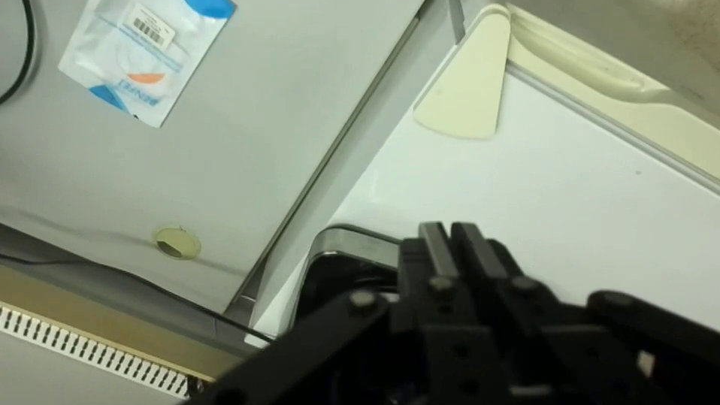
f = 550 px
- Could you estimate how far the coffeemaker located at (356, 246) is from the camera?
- Around 56.0 cm.
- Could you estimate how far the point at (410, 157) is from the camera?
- Around 52.6 cm.
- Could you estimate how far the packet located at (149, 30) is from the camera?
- Around 65.4 cm.
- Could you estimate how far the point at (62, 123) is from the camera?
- Around 74.3 cm.
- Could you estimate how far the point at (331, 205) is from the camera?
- Around 60.7 cm.
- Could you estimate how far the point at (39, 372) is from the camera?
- Around 74.2 cm.
